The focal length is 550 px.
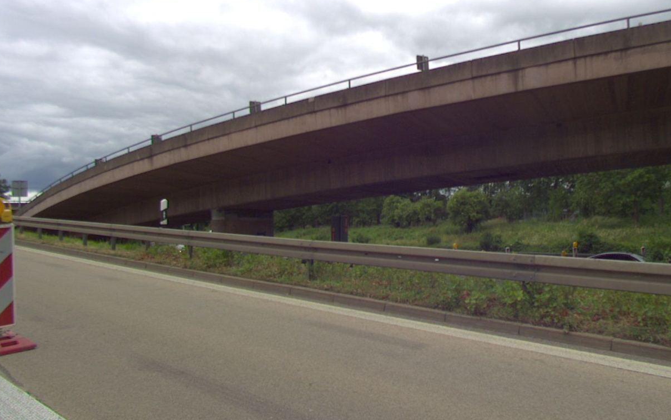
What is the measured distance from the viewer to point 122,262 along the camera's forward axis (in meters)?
13.3

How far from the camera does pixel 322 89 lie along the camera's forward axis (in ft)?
65.0

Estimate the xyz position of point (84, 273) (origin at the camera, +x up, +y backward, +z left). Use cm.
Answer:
(-128, -1234, 525)

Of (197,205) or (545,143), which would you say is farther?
(197,205)

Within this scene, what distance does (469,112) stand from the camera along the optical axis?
58.6 ft

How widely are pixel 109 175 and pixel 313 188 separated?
1208cm

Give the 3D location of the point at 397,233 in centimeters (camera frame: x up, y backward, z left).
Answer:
(-299, -7286, -820)

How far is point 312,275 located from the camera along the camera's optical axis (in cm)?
1003

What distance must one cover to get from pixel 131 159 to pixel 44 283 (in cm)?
1847

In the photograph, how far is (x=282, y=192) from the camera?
26644 millimetres

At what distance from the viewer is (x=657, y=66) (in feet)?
45.2

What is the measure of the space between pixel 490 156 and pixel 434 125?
2.61 meters

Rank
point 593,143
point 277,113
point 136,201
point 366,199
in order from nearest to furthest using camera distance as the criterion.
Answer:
point 593,143 < point 277,113 < point 366,199 < point 136,201

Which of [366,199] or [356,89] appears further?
[366,199]

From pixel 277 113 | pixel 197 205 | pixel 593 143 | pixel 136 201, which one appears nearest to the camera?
pixel 593 143

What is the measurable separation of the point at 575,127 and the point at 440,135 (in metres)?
4.85

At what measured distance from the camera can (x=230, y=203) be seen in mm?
29520

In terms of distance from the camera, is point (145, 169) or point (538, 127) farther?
point (145, 169)

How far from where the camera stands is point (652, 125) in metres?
17.3

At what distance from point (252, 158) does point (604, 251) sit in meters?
19.3

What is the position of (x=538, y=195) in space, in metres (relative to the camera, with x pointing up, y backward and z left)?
(1.70, -65.57, -24.74)

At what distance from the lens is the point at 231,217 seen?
3091 centimetres

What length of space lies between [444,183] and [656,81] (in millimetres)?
9351
